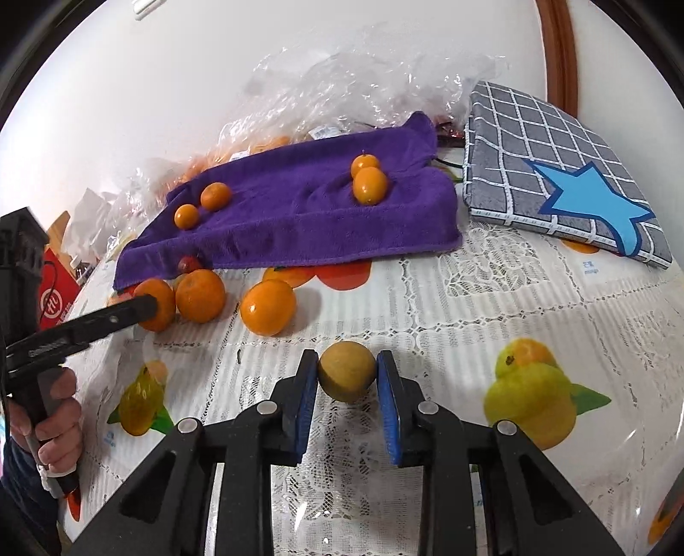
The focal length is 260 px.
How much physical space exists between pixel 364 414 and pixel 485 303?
96 millimetres

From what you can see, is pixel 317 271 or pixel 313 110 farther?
pixel 313 110

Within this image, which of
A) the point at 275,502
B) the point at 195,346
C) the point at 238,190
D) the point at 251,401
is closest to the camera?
the point at 275,502

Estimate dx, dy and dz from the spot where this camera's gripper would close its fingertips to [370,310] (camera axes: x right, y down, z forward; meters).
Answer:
(0.013, -0.025, 0.029)

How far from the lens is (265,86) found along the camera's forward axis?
351 millimetres

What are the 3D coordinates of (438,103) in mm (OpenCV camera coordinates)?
(122, -250, 271)

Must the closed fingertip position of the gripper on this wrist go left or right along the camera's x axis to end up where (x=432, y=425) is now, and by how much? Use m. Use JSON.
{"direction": "right", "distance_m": 0.023}

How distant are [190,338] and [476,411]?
0.192m

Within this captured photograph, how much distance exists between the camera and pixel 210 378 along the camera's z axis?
0.145 meters

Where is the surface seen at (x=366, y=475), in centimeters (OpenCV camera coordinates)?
(0.8, 8.0, 9.3)

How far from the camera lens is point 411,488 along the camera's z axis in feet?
0.280

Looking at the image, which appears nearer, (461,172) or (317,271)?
(317,271)

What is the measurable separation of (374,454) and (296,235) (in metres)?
0.146

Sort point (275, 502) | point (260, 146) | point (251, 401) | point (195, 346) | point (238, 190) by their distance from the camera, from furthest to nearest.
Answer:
1. point (260, 146)
2. point (238, 190)
3. point (195, 346)
4. point (251, 401)
5. point (275, 502)

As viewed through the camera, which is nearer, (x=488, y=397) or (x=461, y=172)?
(x=488, y=397)

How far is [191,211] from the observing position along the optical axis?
0.276 m

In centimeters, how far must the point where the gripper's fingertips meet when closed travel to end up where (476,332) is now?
7.2

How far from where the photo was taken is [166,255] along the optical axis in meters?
0.214

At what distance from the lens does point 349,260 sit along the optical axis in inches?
7.09

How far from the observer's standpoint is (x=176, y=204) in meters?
0.303

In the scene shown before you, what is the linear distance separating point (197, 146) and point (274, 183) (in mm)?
332

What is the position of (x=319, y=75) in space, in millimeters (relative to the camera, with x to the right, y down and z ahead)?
(-48, -371, 341)

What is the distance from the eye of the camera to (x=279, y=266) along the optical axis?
19.8 centimetres

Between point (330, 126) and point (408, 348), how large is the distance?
0.357 m

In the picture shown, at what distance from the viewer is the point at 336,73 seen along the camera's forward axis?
0.325 m

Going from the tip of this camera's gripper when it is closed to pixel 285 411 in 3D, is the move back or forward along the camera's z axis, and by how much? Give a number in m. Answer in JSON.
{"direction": "back", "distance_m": 0.056}

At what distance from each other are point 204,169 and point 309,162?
0.256m
